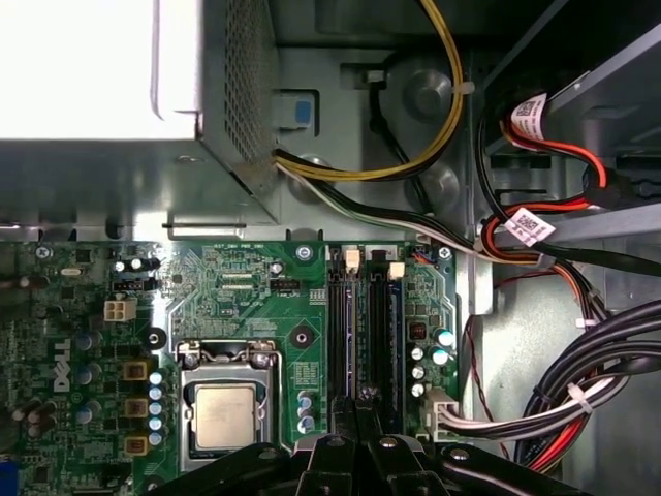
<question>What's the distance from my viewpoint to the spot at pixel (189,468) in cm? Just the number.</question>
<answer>20.0</answer>
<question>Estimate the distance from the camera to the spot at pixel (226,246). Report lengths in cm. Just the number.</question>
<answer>21.1</answer>
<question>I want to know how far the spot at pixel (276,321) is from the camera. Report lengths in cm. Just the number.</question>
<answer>21.0</answer>
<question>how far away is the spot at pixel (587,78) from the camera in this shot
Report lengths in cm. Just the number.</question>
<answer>13.7</answer>
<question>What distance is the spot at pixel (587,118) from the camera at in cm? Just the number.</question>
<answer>16.5</answer>
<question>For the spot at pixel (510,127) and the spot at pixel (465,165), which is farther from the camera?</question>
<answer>spot at pixel (465,165)</answer>
